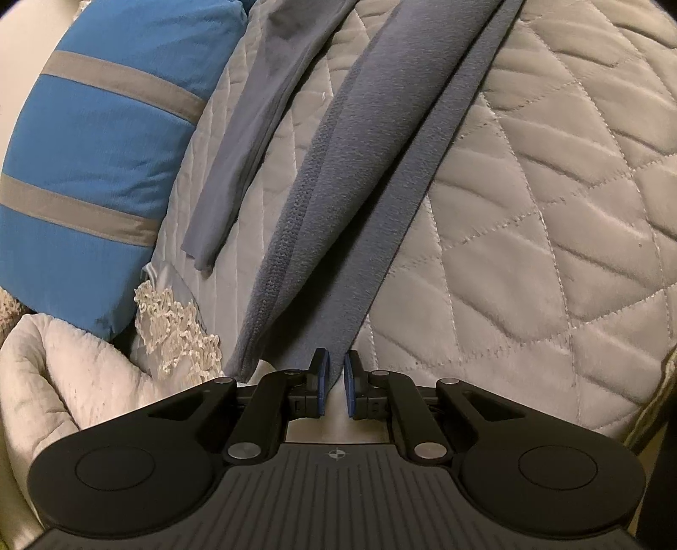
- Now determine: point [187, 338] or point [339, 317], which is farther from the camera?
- Point [187, 338]
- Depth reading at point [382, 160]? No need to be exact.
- About 12 cm
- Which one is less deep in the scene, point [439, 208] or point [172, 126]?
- Point [439, 208]
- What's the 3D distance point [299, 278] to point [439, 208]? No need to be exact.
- About 7 cm
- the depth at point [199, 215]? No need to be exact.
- About 32 cm
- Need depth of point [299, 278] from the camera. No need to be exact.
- About 14 cm
